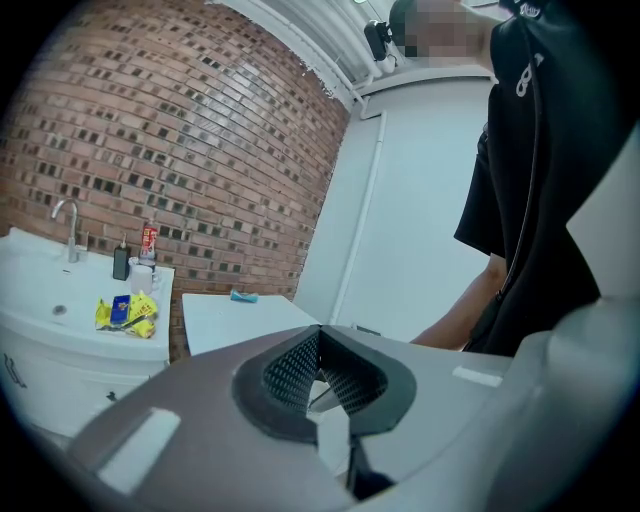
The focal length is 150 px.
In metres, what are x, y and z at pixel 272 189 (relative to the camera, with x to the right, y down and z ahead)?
(-0.286, -0.387, 0.843)

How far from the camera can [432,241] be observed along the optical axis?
2.094ft

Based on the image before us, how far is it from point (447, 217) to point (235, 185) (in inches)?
42.66

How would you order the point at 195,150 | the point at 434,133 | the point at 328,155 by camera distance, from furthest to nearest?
the point at 328,155, the point at 434,133, the point at 195,150

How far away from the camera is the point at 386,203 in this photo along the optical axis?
0.828 meters

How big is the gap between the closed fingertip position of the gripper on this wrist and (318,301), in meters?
0.957

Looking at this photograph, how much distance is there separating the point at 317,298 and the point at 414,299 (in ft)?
2.041

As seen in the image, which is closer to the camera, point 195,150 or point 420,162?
point 195,150

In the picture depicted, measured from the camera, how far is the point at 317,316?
3.298 feet

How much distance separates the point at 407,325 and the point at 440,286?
245 millimetres

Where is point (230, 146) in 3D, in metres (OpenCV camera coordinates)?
(-0.455, -0.547, 0.604)

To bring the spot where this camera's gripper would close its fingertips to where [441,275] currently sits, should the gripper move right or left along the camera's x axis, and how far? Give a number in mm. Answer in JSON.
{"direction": "right", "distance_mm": 555}

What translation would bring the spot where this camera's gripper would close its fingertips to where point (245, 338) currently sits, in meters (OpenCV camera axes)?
(-0.266, 0.240, 0.342)

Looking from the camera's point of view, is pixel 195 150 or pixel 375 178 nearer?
pixel 195 150

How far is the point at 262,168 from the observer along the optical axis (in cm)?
76.1

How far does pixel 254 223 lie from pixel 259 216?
0.051m

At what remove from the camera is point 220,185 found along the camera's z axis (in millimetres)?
632

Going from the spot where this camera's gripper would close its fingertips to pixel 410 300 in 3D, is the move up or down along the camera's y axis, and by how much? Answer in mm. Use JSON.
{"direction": "down", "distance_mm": 176}

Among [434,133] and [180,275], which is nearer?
[180,275]

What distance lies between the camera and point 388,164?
2.797ft

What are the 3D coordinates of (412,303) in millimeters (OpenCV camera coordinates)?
(450, 242, 650)

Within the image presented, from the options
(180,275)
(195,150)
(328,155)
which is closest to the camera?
(195,150)

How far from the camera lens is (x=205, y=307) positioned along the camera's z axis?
521 millimetres

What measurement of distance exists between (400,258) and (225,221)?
36.50 inches

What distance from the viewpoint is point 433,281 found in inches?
23.87

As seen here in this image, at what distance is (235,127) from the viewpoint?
0.583m

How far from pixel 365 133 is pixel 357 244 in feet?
3.112
